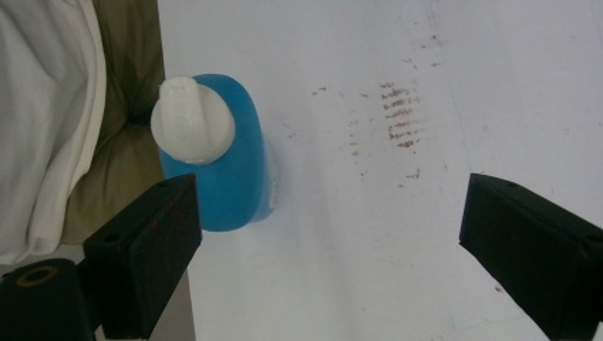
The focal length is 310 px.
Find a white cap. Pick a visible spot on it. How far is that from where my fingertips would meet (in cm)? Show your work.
Where the fingertips would meet: pixel (325, 188), depth ≈ 11.2 cm
White cap: pixel (191, 120), depth ≈ 12.3 cm
Ahead = object depth - fingertip depth = 12.3 - 11.2 = 1.1 cm
Right of the fingertips ≈ -5.2 cm
Down from the fingertips ≈ -2.6 cm
Distance = √(ahead² + right² + down²) = √(1.1² + (-5.2)² + (-2.6)²) = 5.9 cm
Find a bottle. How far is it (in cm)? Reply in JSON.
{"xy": [206, 130], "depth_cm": 12.6}
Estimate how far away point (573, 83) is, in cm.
33.5
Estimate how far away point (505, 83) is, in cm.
33.4
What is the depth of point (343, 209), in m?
0.317
